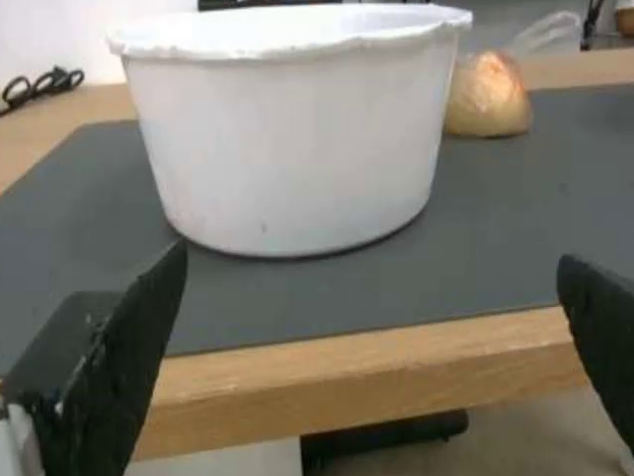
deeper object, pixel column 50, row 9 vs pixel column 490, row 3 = pixel column 490, row 3
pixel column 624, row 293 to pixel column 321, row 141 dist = 18.0 cm
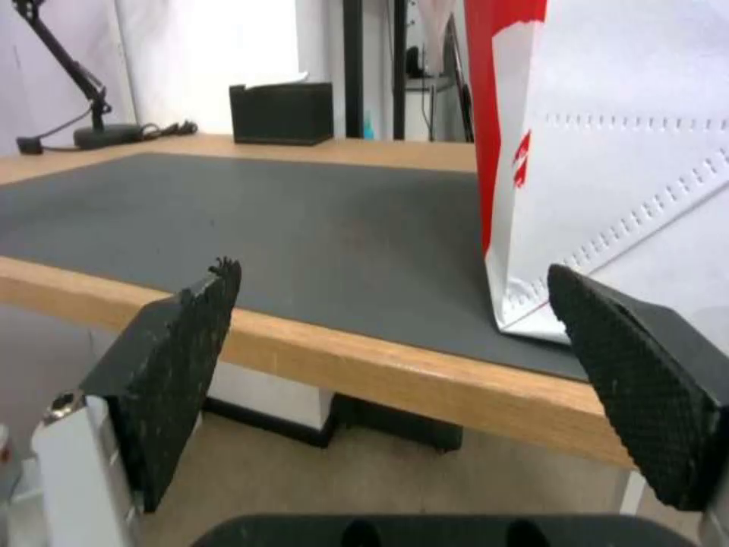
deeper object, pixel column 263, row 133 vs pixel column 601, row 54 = pixel column 263, row 133
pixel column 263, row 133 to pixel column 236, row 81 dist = 21.6 cm
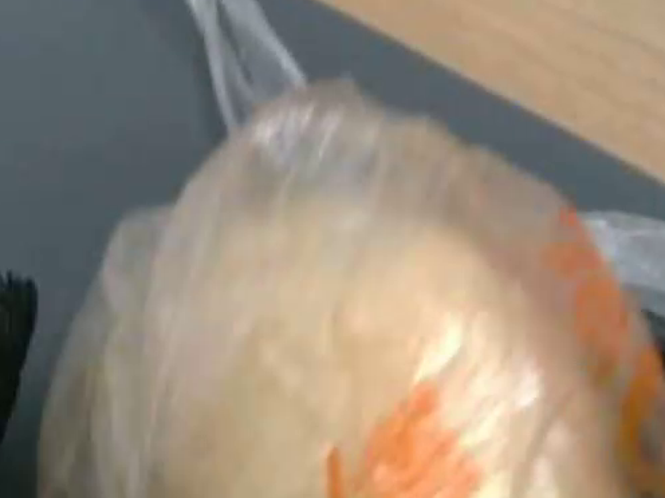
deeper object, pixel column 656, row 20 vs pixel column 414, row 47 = pixel column 656, row 20
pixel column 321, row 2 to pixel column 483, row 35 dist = 5.8 cm
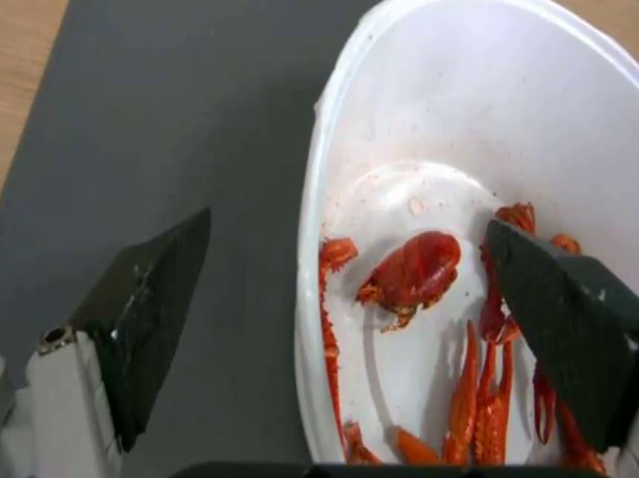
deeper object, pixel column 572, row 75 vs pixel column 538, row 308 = pixel column 572, row 75
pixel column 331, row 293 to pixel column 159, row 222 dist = 10.0 cm
